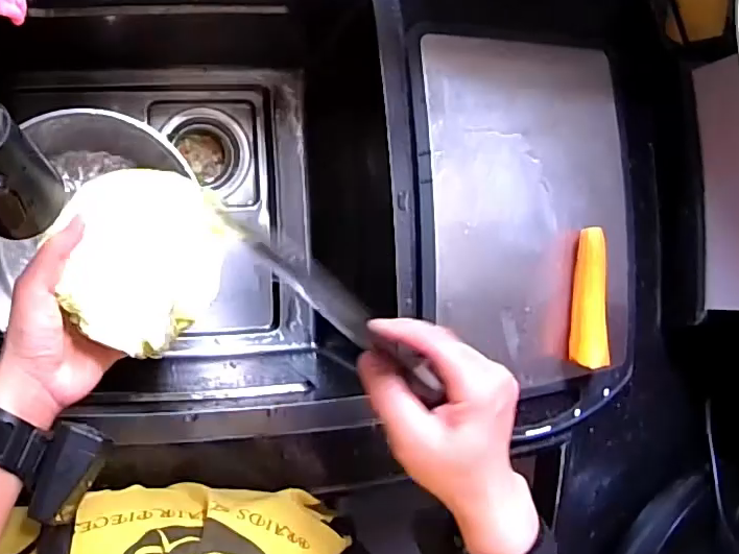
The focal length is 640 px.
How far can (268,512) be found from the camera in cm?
44.0

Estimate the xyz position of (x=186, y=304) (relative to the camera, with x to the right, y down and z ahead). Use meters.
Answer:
(-0.124, 0.020, 0.427)

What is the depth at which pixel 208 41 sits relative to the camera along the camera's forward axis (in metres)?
0.762

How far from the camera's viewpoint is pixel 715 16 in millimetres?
613

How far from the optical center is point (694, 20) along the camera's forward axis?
0.602m

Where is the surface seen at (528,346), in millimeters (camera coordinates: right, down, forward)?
(152, 68, 595)

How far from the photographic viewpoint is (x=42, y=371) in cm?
36.4

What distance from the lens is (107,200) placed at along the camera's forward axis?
0.410m

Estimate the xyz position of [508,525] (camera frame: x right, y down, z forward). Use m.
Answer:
(0.093, 0.151, 0.368)

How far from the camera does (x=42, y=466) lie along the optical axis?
350 mm

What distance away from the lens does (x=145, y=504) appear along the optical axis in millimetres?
419

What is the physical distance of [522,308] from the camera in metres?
0.592
